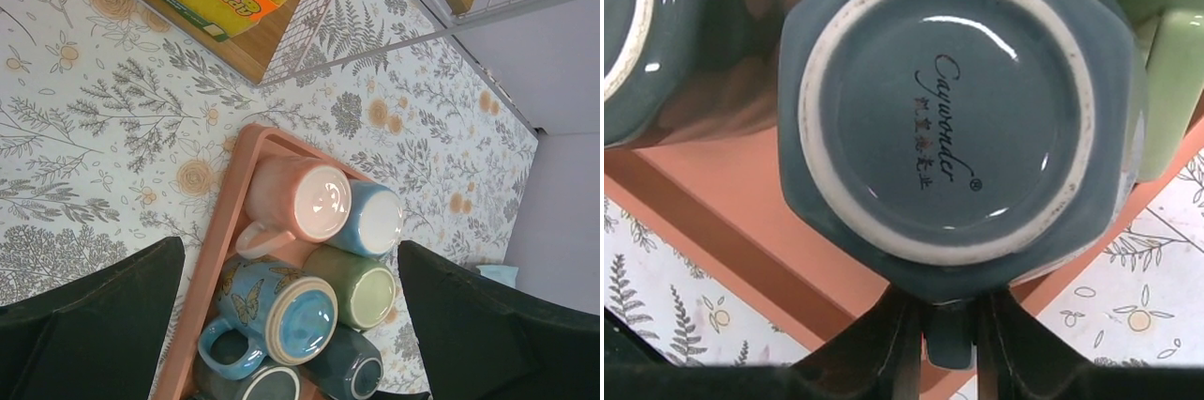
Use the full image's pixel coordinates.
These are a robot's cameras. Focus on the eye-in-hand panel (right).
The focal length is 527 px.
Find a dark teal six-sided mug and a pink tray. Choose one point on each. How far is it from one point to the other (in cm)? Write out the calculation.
Dark teal six-sided mug: at (950, 96), depth ~ 8.3 cm
Pink tray: at (702, 205), depth ~ 21.6 cm
Offset across the image ~ 10.5 cm
Depth offset = 21.6 - 8.3 = 13.3 cm
Straight-line distance = sqrt(offset across the image**2 + depth offset**2) = sqrt(10.5**2 + 13.3**2) = 16.9 cm
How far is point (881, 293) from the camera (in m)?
0.215
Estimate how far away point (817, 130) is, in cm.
8.4
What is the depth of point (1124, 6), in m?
0.114
